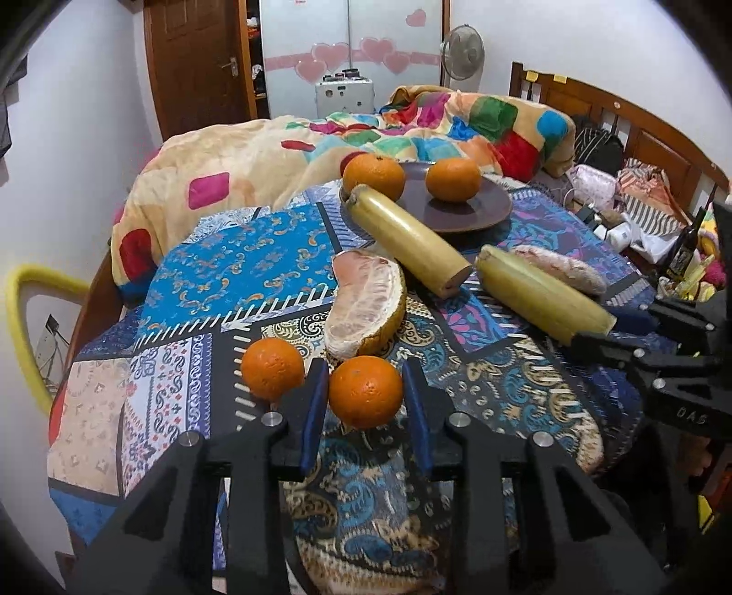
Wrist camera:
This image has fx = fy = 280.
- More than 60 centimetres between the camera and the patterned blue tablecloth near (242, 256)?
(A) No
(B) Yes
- A
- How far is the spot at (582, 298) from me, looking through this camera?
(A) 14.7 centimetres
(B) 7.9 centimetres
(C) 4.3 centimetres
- A
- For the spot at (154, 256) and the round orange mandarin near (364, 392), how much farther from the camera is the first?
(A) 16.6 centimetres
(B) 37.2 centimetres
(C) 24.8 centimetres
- B
